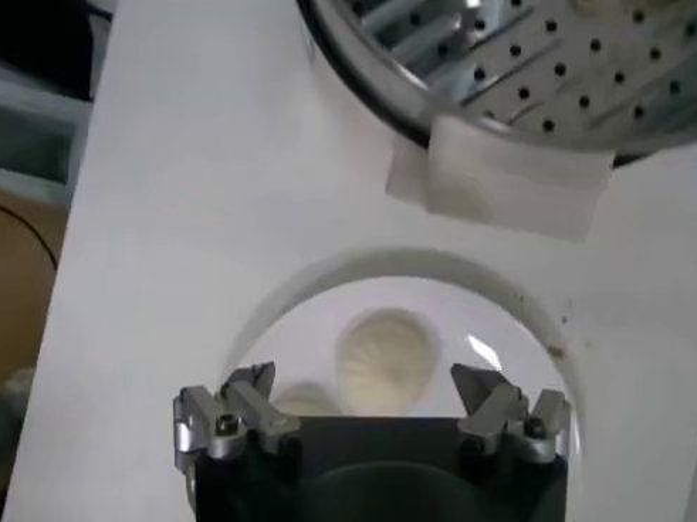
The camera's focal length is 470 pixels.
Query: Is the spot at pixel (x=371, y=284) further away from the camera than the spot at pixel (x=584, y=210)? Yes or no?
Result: yes
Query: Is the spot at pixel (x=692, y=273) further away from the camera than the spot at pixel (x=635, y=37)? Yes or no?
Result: yes
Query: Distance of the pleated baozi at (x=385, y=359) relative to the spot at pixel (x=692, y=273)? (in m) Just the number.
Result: 0.284
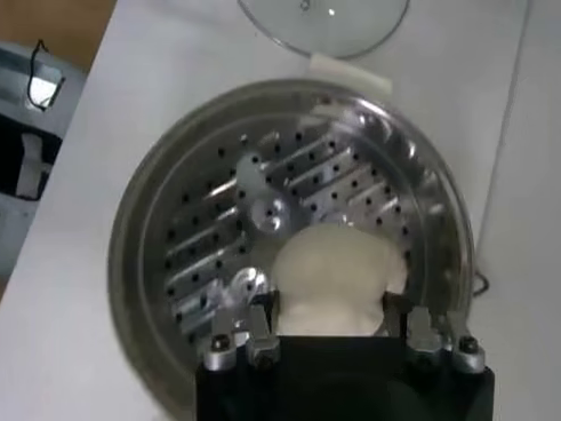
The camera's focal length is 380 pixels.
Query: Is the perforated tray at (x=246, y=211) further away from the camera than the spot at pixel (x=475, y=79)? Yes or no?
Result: no
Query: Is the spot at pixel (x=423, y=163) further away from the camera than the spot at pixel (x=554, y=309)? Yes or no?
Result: no
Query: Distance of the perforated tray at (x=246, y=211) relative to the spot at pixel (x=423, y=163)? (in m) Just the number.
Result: 0.172
